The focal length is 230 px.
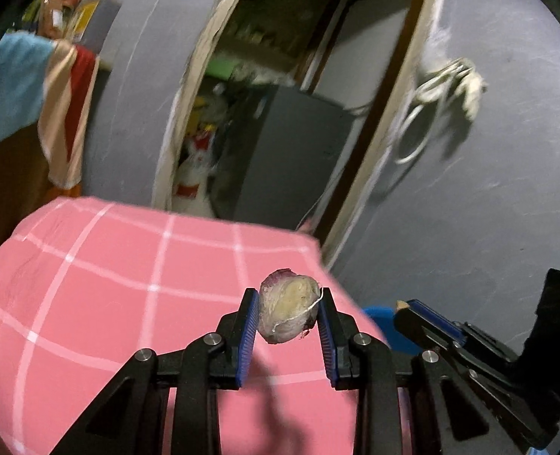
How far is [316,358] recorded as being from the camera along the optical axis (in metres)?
0.200

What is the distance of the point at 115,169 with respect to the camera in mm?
507

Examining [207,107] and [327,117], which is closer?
[327,117]

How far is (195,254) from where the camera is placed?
11.38 inches

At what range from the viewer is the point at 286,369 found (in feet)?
0.593

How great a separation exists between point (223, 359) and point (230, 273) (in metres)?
0.217

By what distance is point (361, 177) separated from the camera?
0.878 meters

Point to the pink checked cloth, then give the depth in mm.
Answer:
(95,302), 154 mm

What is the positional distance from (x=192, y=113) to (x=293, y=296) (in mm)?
1515

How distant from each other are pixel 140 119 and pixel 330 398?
0.672 m

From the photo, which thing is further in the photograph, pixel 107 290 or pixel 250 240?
pixel 250 240

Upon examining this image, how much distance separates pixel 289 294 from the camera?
111 millimetres

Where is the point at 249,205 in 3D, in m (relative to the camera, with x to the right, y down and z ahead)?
(-0.152, -0.112, 1.148)

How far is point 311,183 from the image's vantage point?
1.234 m

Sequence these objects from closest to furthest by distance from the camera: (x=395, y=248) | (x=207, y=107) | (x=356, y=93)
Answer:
(x=395, y=248) < (x=356, y=93) < (x=207, y=107)

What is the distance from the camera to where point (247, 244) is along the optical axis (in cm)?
35.3

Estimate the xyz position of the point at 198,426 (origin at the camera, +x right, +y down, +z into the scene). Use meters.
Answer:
(-0.021, 0.049, 0.038)

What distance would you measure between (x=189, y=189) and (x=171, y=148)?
97.4 cm
